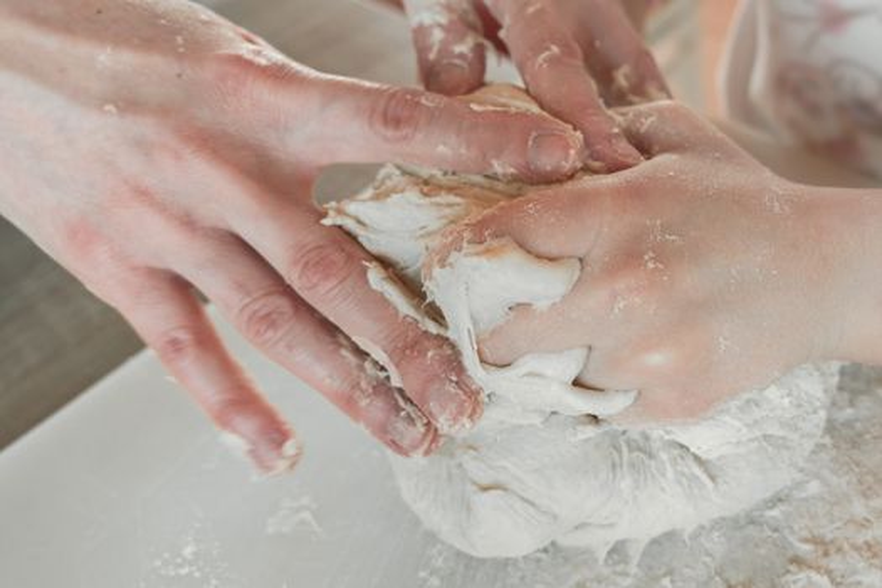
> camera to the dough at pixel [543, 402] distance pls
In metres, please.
0.446
